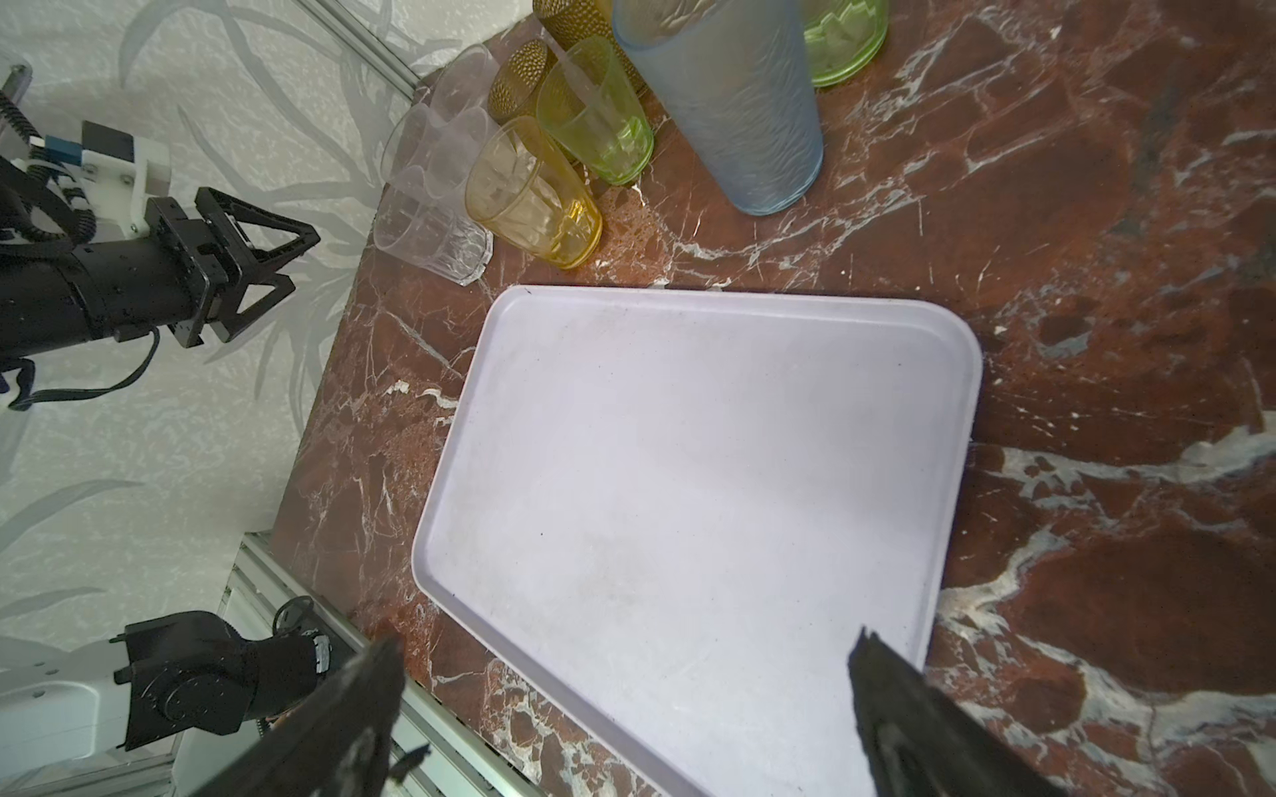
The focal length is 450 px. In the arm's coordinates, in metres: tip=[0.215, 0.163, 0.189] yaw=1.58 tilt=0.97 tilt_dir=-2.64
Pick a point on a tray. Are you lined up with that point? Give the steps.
Tray: pixel (693, 493)
Going straight down, the gripper lands at: (812, 609)
Error right in the picture ≈ -0.063 m
Error up in the picture ≈ 0.061 m
Picture right, in the arm's axes = (cos(yaw), sin(yaw)) = (cos(1.58), sin(1.58)) = (-0.009, 1.000)
Picture up, in the arm's axes = (-sin(yaw), cos(yaw)) = (-1.000, -0.009)
Move = error right × picture right + error up × picture up = -0.063 × (-0.009, 1.000) + 0.061 × (-1.000, -0.009) = (-0.060, -0.064) m
New position = tip + move = (0.215, 0.163) + (-0.060, -0.064) = (0.155, 0.099) m
Length of the move = √((-0.060)² + (-0.064)²) = 0.088 m
Lined up (within 0.02 m)? 0.088 ≥ 0.02, so no
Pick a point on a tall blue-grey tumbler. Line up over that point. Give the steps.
Tall blue-grey tumbler: pixel (715, 54)
Going straight down, the gripper lands at: (812, 609)
Error right in the picture ≈ 0.017 m, ignoring height (the point only appears left of the landing spot because of the viewpoint)
Error up in the picture ≈ 0.225 m
Picture right, in the arm's axes = (cos(yaw), sin(yaw)) = (cos(1.58), sin(1.58)) = (-0.009, 1.000)
Picture up, in the arm's axes = (-sin(yaw), cos(yaw)) = (-1.000, -0.009)
Move = error right × picture right + error up × picture up = 0.017 × (-0.009, 1.000) + 0.225 × (-1.000, -0.009) = (-0.225, 0.015) m
New position = tip + move = (0.215, 0.163) + (-0.225, 0.015) = (-0.010, 0.178) m
Length of the move = √((-0.225)² + 0.015²) = 0.225 m
Lined up already (within 0.02 m)? 0.225 ≥ 0.02, so no
